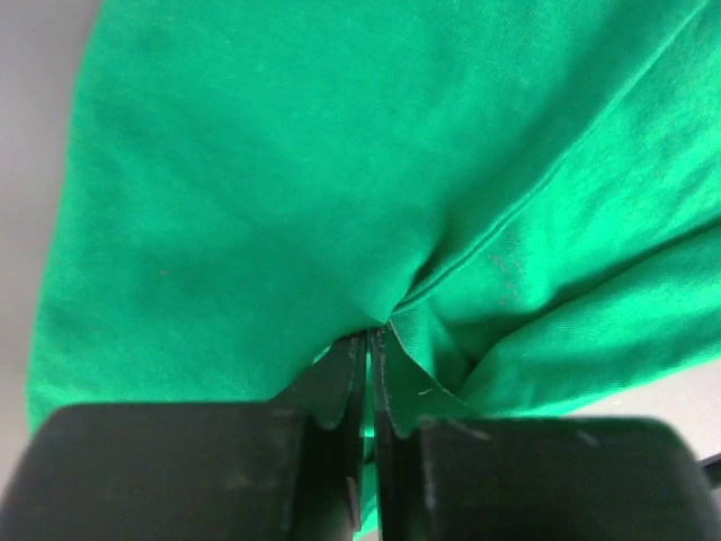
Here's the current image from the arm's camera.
The green t-shirt @ (282, 168) appears at a camera distance of 12 cm.
Along the camera's viewing axis, point (580, 383) is 16 cm out.
The vector from the green t-shirt @ (282, 168) to point (295, 255) has a length of 3 cm.
The range from the camera to point (55, 28) is 10 cm.
Relative to the camera, point (272, 264) sits at a depth of 14 cm.
The z-distance from the camera to point (295, 255) is 14 cm.
Checking point (426, 94) against point (9, 295), the one with less depth is point (426, 94).
